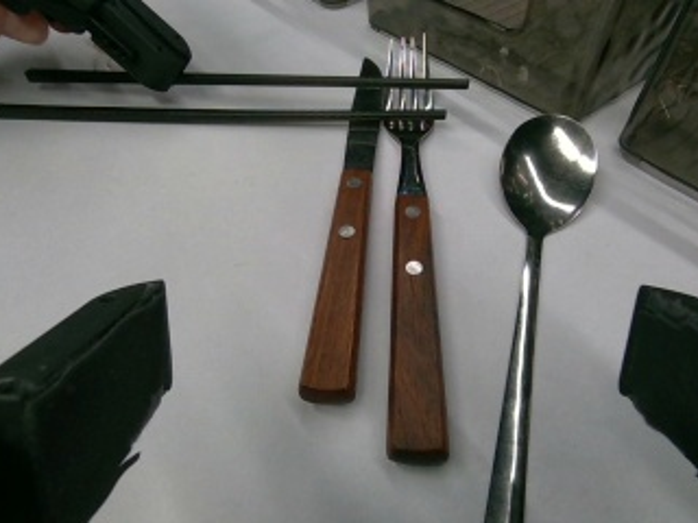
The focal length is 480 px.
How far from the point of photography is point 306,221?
0.188m

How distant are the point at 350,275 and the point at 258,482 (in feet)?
0.220

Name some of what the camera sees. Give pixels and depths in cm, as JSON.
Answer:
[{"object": "knife", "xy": [341, 273], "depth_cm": 15.7}]

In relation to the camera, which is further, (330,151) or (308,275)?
(330,151)

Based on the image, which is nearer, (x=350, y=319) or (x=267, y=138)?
(x=350, y=319)

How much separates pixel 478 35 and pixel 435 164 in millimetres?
75

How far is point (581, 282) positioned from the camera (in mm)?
162

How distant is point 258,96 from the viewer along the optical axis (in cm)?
24.9

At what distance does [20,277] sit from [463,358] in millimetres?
166

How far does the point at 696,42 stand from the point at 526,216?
3.08 inches

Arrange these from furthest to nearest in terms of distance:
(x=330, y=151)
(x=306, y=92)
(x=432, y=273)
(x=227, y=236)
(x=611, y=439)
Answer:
(x=306, y=92)
(x=330, y=151)
(x=227, y=236)
(x=432, y=273)
(x=611, y=439)

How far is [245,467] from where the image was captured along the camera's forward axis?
0.130m

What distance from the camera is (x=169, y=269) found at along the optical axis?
6.98 inches

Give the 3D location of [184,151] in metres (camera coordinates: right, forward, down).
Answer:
(-0.078, 0.223, -0.052)

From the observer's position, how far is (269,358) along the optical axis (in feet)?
0.495

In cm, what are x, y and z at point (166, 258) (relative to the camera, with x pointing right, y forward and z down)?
(-7.0, 18.1, -0.1)

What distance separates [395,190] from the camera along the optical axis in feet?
0.640

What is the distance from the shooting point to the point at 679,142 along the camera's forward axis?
0.587 feet
